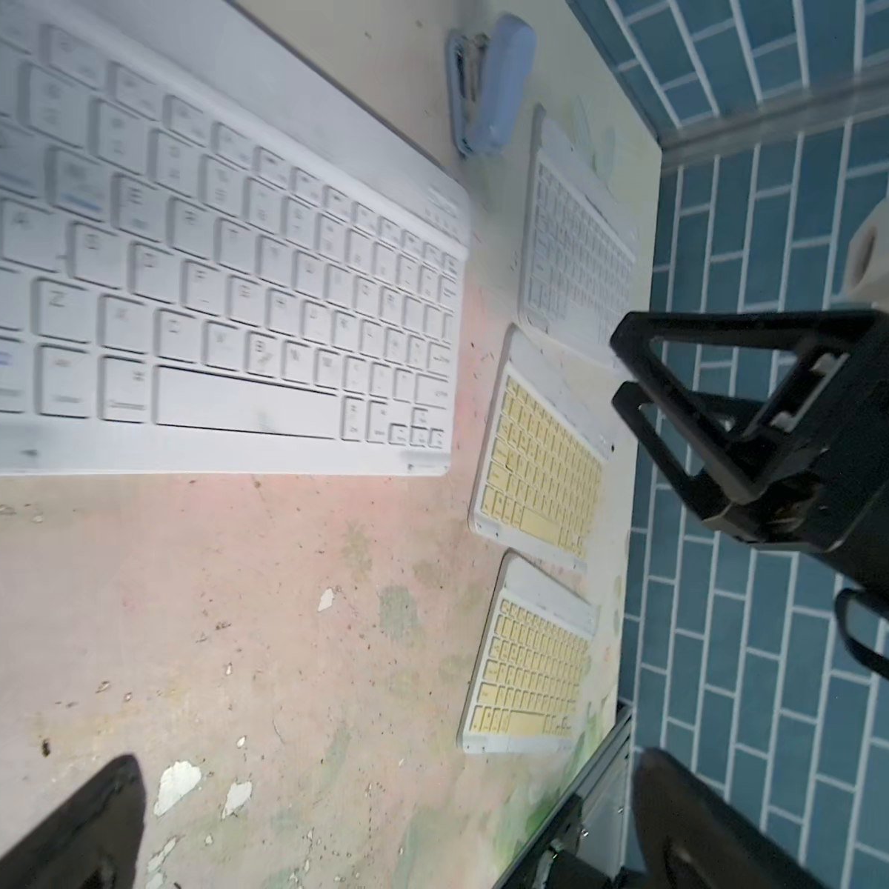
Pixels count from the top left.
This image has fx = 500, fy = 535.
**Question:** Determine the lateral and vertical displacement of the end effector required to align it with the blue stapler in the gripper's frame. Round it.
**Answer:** Right: 0.06 m / up: 0.15 m

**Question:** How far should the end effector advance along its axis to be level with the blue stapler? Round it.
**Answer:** Approximately 0.28 m

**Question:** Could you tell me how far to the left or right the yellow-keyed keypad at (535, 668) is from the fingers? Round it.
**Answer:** Right: 0.13 m

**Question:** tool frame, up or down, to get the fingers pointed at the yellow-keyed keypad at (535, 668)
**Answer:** Down

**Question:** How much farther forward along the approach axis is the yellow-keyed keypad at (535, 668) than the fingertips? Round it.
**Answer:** Approximately 0.27 m

